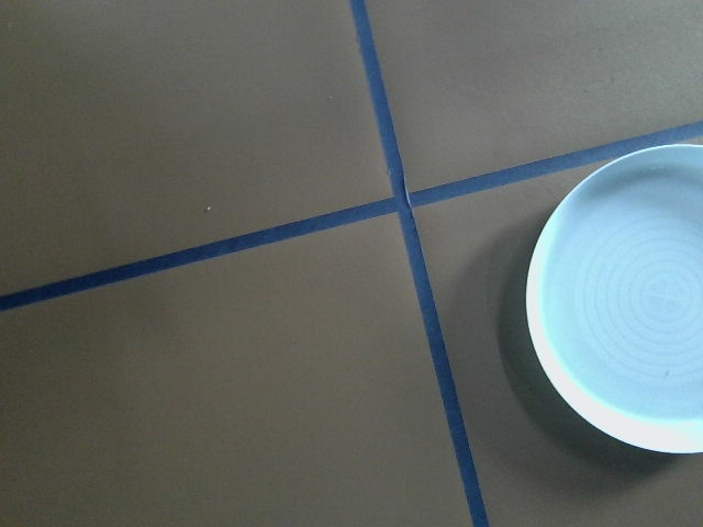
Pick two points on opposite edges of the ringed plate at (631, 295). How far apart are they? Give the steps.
Physical size ≈ 17.4 cm
Opposite edges: (614, 160), (614, 438)
Apparent size = 438 - 160 = 278 px
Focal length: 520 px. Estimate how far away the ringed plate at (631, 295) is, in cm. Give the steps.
Distance from the camera = focal length × physical size / apparent size = 520 × 17.4 / 278 = 32.5 cm
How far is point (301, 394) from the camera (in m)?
0.35
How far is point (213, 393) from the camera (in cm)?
35.4
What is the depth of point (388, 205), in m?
0.35
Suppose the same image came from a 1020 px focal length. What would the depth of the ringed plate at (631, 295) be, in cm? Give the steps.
Distance from the camera = focal length × physical size / apparent size = 1020 × 17.4 / 278 = 63.8 cm
